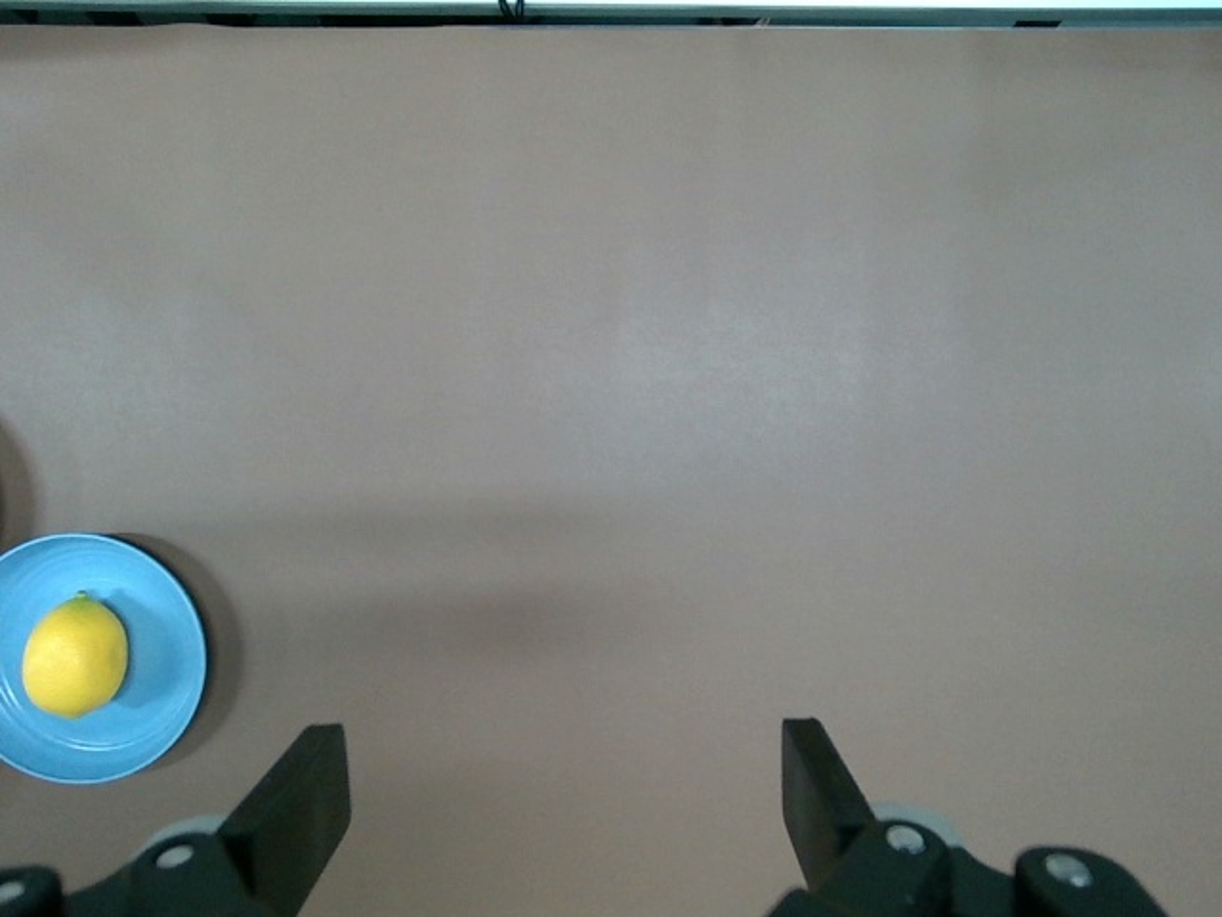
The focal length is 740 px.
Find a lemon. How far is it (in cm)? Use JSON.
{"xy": [75, 656], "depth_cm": 53.6}
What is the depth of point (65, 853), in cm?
60.1
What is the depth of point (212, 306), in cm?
58.7
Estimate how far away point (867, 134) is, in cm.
58.3
